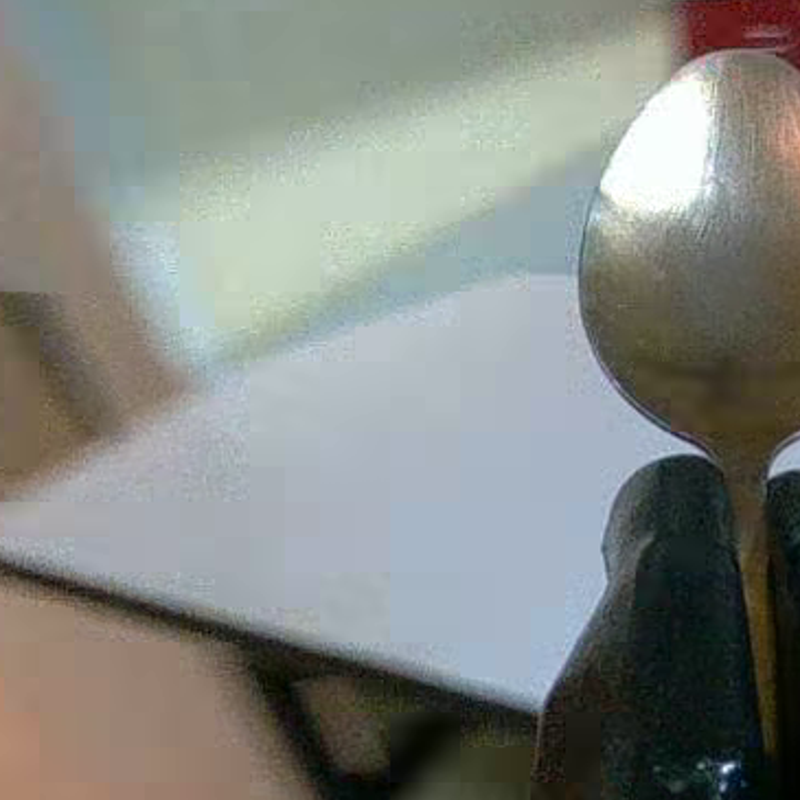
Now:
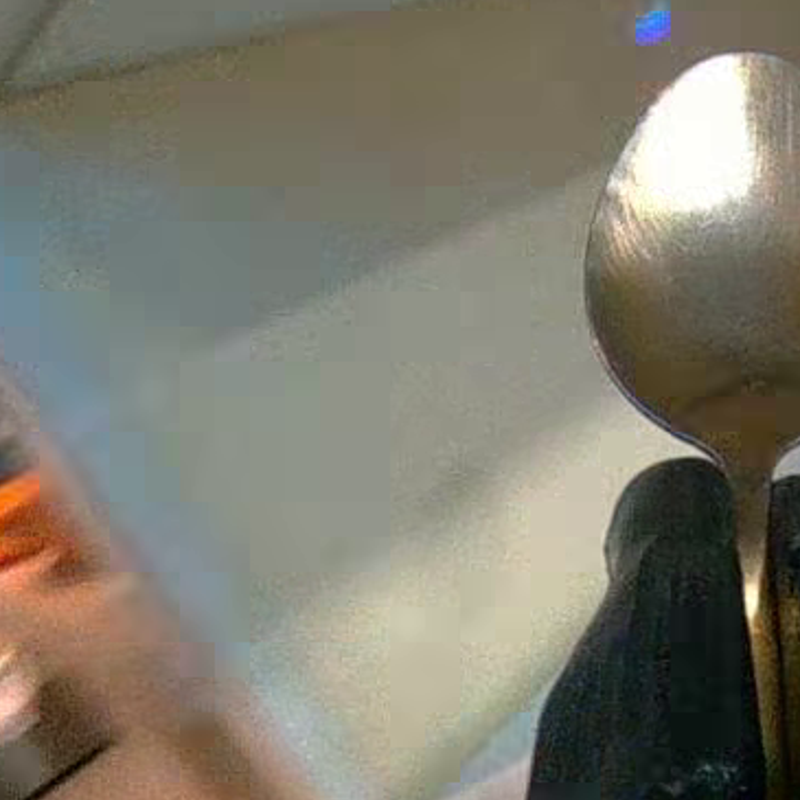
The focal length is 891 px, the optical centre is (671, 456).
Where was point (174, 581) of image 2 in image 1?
[91, 122]
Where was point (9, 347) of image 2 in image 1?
out of view
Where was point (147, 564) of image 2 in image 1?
[69, 99]
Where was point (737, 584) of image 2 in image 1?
on the gripper
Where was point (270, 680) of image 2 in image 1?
[168, 230]
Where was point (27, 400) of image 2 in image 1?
out of view
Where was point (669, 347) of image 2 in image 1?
moved
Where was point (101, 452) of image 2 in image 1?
out of view
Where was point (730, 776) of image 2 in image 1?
on the gripper
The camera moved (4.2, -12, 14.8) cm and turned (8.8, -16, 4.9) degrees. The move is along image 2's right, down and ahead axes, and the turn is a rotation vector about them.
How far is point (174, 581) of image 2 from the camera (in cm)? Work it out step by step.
In image 1: (91, 122)
Lens distortion: small
Corrected for the turn = (91, 122) rotated by (-8.8, 16, -4.9) degrees = (396, 334)
Parallax in y = 334 - 581 = -247 px
Pixels from centre = 334 - 456 = -122 px
Depth = (focal length × move down - pixels from centre × move ahead) / parallax = (891 × (-12) - (-122) × 14.8) / (-247) = (-10692 - (-1805.6)) / (-247) = -8886.4 / (-247) = 36.0 cm
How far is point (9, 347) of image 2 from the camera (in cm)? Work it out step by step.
In image 1: out of view, so can't triangulate
Depth ≈ 32.6 cm
